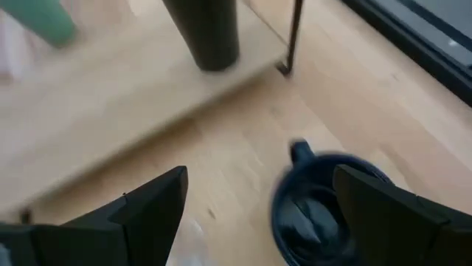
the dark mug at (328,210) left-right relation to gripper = right
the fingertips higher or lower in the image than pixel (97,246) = higher
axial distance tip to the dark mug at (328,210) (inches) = 4.4
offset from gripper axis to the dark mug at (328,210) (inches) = 3.4 right, 4.3 down
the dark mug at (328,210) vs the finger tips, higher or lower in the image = lower
